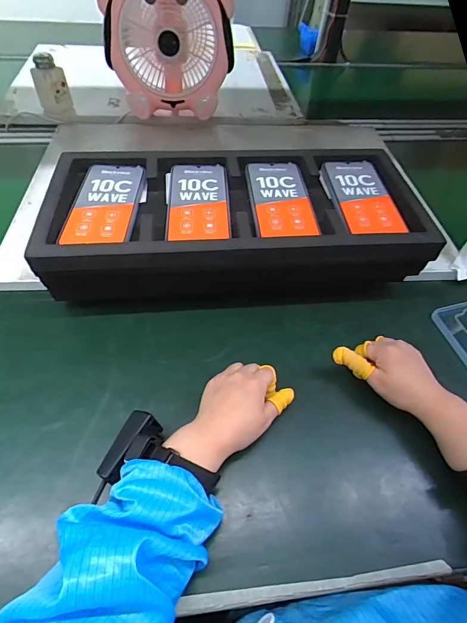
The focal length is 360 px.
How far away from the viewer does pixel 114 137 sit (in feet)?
2.52

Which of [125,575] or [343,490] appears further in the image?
[343,490]

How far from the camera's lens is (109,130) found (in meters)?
0.79

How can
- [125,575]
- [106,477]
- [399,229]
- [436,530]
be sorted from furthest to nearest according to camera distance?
[399,229]
[436,530]
[106,477]
[125,575]

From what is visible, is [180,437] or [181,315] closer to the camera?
[180,437]

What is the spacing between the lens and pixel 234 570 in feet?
1.11

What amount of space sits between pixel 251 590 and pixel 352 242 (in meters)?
0.36

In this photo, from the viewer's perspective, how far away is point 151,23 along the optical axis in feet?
2.46

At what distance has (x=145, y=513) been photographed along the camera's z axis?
11.08 inches

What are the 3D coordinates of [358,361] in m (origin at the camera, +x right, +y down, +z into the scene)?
(0.143, 0.058, 0.419)

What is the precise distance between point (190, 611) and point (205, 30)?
0.96 m

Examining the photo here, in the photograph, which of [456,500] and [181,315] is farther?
[181,315]

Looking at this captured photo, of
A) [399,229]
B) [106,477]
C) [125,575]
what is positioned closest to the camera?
[125,575]

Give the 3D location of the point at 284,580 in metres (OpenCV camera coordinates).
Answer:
(0.047, 0.248, 0.337)

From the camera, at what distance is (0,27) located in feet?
4.13

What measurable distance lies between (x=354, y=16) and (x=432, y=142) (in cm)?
148.4

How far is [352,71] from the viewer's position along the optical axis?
1.84 metres

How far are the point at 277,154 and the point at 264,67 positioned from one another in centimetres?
65.8

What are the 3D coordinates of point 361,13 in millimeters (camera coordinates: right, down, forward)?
(625, -1452, 1776)

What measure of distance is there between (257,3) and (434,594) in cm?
247.5

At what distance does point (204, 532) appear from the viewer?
0.31 metres

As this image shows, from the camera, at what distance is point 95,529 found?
0.878ft
